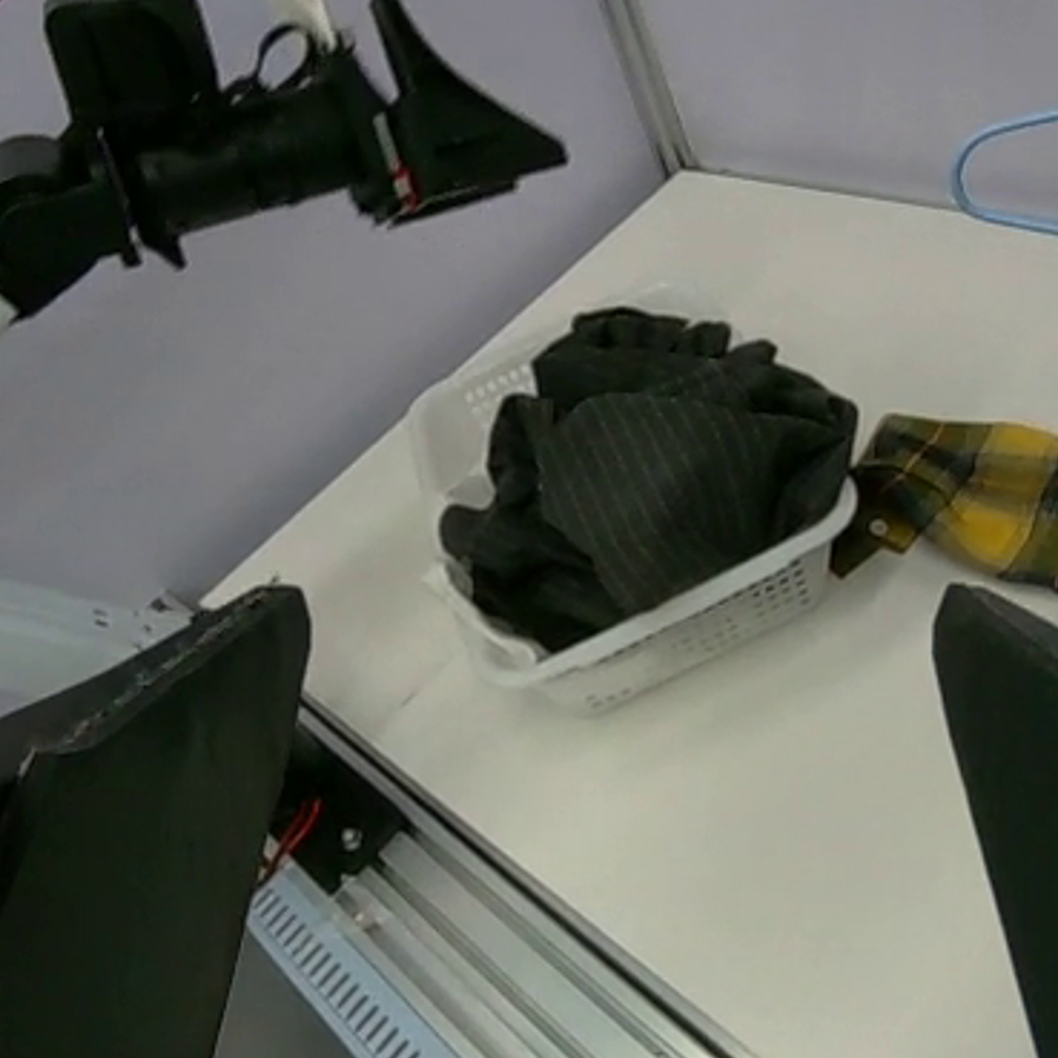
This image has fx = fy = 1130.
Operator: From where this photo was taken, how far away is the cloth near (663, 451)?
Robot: ~66.1 cm.
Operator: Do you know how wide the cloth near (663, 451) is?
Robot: ~25.3 cm.
